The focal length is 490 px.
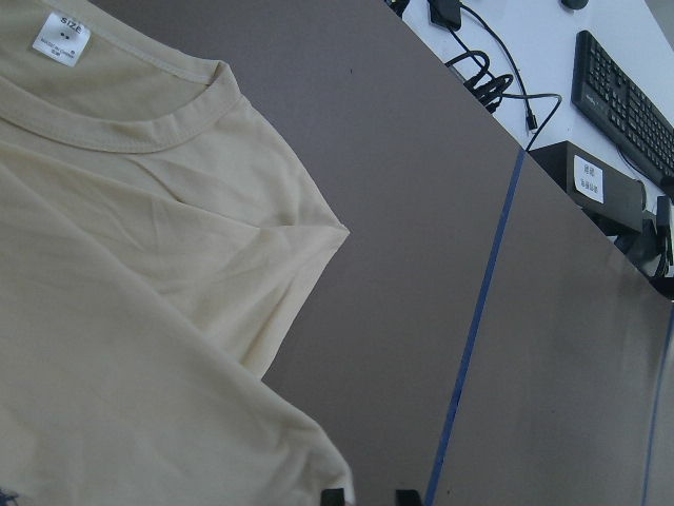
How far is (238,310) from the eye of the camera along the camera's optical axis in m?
0.298

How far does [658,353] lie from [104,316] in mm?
728

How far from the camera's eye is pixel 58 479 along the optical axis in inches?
9.25

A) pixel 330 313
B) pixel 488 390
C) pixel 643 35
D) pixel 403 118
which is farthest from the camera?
pixel 643 35

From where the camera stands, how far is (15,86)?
0.245 meters

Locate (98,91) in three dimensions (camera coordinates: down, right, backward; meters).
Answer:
(-0.091, -0.132, -0.269)

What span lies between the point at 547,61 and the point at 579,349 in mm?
458

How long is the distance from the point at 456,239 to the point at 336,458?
0.267 m

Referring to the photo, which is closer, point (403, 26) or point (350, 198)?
point (350, 198)

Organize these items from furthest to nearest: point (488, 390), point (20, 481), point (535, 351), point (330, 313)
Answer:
point (535, 351) → point (488, 390) → point (330, 313) → point (20, 481)

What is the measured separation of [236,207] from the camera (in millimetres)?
312

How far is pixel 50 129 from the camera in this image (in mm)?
254

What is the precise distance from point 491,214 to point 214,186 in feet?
0.936

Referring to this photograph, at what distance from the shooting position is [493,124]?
1.614 ft

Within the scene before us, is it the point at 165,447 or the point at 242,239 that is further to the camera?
the point at 242,239

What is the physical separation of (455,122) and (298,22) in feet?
0.578

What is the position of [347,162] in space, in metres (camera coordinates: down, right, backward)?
(-0.071, 0.007, -0.373)

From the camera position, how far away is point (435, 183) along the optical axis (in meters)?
0.432

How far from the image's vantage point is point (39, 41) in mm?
253

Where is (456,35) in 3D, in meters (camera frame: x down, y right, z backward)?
(-0.279, 0.150, -0.619)

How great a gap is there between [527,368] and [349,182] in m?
0.275

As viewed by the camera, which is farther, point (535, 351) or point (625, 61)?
point (625, 61)

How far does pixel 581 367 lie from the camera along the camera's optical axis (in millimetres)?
557
